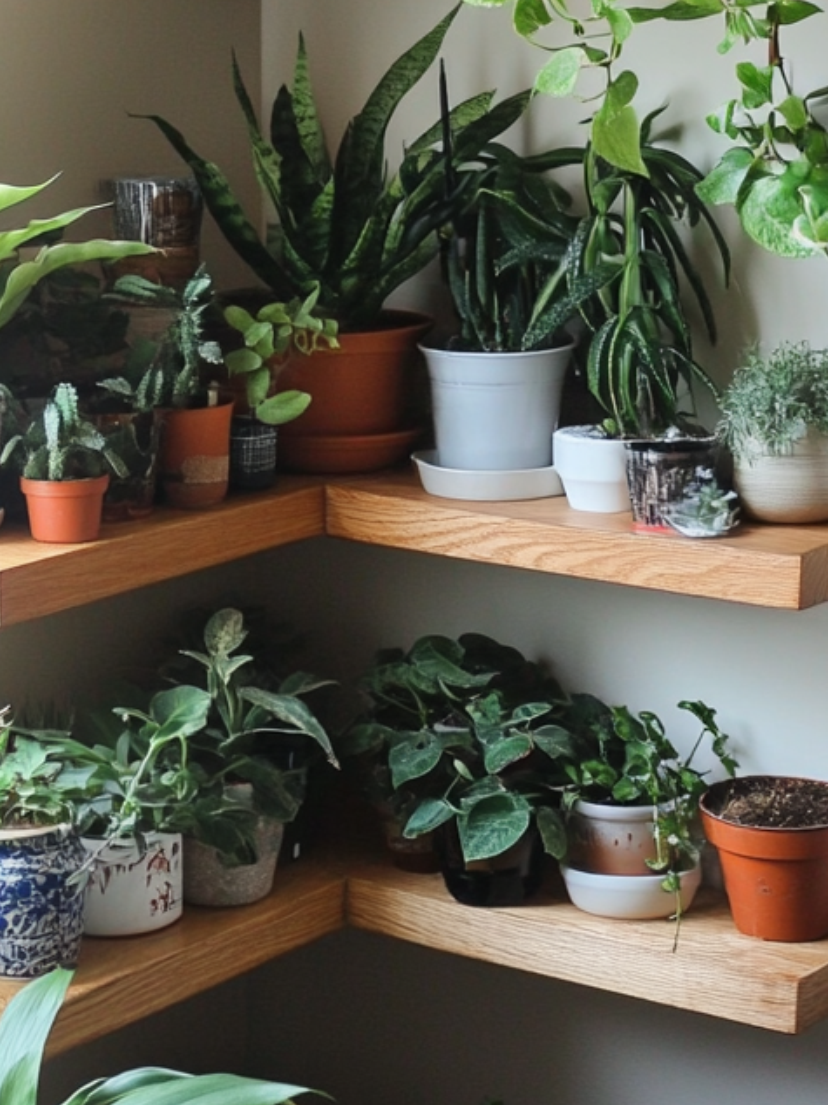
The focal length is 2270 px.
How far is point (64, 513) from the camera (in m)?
2.168
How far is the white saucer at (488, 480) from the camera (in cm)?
246.3
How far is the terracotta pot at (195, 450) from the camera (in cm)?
235.7
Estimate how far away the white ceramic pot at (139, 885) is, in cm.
226.6
